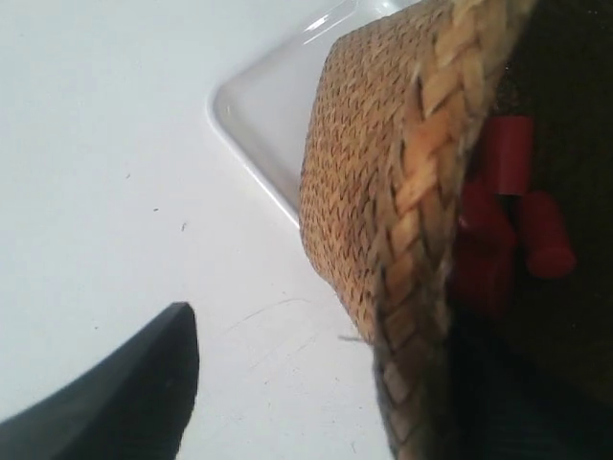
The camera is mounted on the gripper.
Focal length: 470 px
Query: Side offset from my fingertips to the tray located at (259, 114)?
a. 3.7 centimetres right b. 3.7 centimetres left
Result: b.
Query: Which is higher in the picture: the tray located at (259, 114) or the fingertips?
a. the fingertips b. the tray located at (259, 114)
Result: b.
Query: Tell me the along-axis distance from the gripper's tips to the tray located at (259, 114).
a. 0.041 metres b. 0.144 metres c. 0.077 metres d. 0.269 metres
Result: d.
